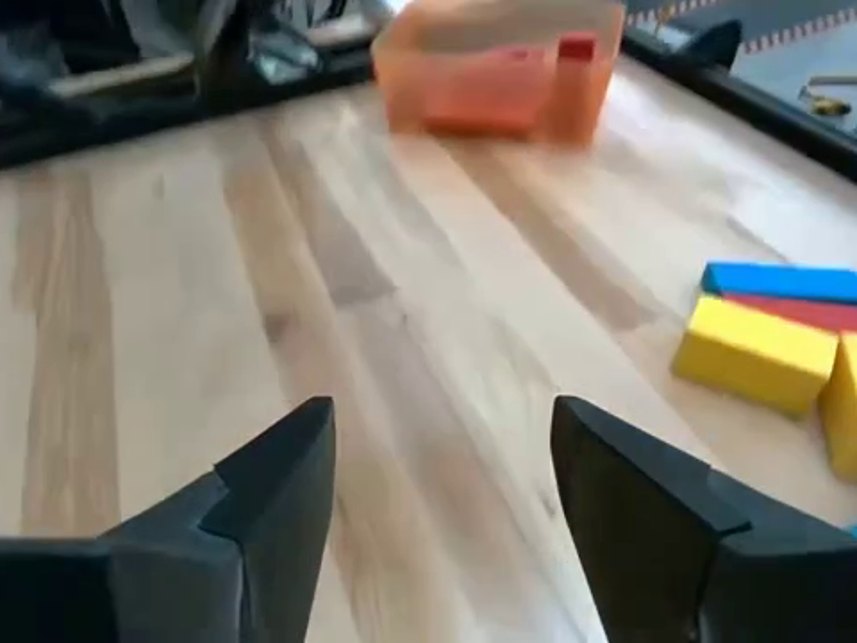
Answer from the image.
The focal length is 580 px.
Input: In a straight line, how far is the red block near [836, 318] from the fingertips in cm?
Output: About 28.5 centimetres.
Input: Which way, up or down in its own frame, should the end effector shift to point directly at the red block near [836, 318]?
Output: Down.
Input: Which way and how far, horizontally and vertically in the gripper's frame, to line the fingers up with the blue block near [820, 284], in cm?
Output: 22.2 centimetres right / 3.2 centimetres down.
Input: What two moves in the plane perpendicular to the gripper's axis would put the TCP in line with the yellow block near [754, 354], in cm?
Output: 15.8 centimetres right / 4.9 centimetres down.
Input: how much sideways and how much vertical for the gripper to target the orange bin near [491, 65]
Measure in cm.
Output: 6.7 centimetres right / 8.7 centimetres up.
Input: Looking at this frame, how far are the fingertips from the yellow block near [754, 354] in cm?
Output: About 22.2 centimetres.
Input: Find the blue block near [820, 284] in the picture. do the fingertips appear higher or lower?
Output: Lower.
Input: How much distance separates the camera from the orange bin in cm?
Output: About 43.5 centimetres.
